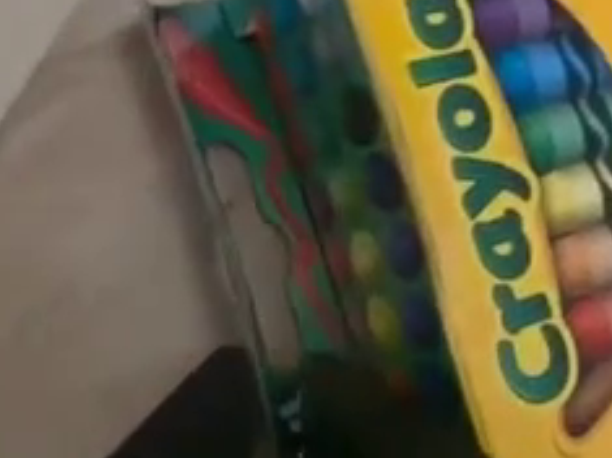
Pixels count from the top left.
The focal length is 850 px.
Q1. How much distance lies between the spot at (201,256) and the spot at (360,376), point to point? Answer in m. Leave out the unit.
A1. 0.024

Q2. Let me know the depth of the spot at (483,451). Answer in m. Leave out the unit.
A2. 0.085

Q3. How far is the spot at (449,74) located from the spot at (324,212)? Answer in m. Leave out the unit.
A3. 0.020

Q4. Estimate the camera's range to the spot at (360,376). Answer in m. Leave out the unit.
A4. 0.096

